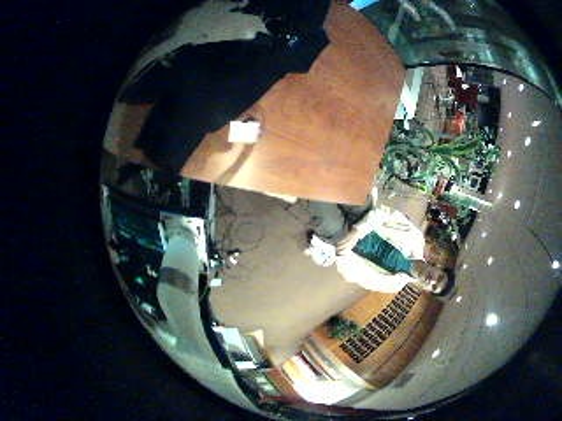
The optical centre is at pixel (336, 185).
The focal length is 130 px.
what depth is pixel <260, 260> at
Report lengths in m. 1.101m
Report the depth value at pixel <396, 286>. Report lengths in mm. 659mm
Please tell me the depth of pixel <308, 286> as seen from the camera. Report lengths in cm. 166.8cm
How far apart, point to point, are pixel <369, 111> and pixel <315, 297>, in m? 2.745m
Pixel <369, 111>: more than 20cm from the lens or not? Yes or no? Yes
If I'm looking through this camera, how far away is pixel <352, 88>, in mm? 298mm
